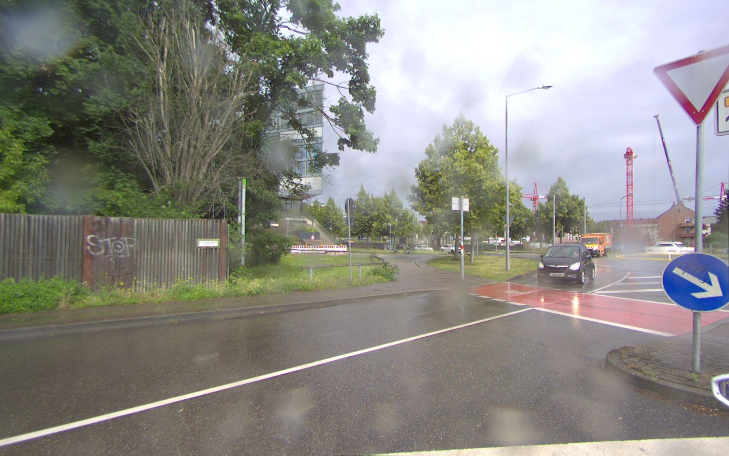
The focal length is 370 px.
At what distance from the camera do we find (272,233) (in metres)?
27.8

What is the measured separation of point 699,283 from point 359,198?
75929 millimetres

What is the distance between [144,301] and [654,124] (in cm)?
1029

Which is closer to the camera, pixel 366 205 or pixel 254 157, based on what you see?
pixel 254 157

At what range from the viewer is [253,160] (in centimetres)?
1388

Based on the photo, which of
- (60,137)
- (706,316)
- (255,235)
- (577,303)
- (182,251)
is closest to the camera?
(706,316)

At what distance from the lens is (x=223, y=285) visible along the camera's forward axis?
33.8 feet

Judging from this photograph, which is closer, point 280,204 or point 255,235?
point 280,204

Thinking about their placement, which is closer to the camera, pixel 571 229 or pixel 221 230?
pixel 221 230

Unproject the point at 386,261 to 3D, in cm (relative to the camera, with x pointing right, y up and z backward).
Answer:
(83, -128, -1605)

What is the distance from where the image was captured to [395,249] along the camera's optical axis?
2294 inches

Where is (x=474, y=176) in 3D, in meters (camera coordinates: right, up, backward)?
(7.78, 3.73, -27.03)

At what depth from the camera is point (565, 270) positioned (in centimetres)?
1506

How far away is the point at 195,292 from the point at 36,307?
10.3ft

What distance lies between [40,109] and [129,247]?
5.87m

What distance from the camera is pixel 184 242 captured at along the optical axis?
1028 centimetres

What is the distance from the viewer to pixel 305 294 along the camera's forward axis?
11.5m

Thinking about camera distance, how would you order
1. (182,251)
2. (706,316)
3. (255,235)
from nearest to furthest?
(706,316), (182,251), (255,235)

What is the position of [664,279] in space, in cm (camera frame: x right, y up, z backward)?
(322, -50, -405)

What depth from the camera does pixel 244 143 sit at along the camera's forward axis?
14991 millimetres

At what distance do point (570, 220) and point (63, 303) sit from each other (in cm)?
8311

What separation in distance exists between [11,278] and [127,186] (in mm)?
3902

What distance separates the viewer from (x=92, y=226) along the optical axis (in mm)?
9122
